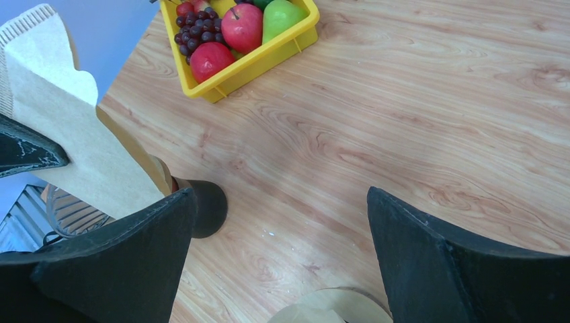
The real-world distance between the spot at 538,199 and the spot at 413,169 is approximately 5.1 inches.
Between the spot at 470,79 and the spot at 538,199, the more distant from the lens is the spot at 470,79.
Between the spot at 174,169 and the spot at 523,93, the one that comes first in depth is the spot at 523,93.
